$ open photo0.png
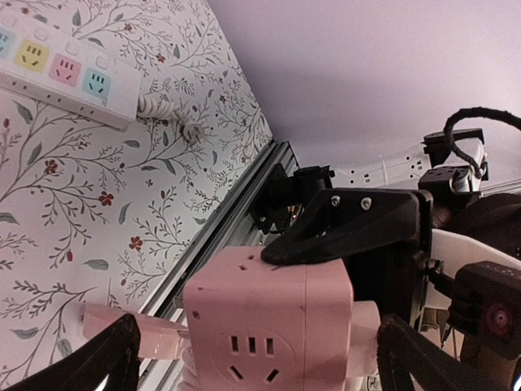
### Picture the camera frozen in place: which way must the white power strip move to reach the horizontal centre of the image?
Right.

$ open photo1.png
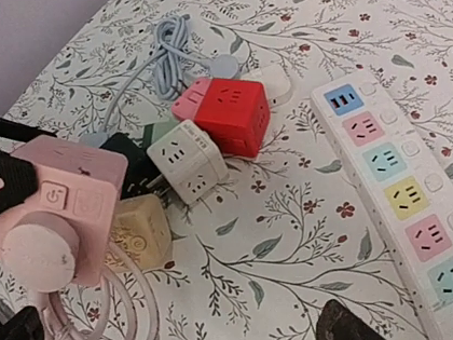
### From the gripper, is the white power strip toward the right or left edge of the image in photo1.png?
Right.

